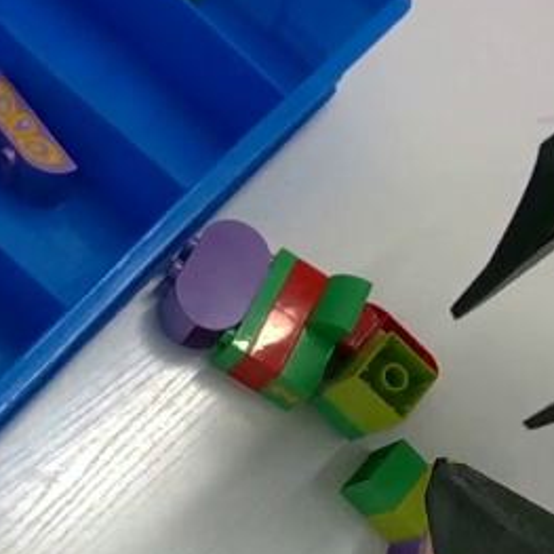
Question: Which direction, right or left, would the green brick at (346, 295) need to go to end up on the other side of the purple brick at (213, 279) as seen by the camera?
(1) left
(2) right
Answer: (1)

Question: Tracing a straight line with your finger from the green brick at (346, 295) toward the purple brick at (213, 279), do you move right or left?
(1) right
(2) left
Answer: (2)

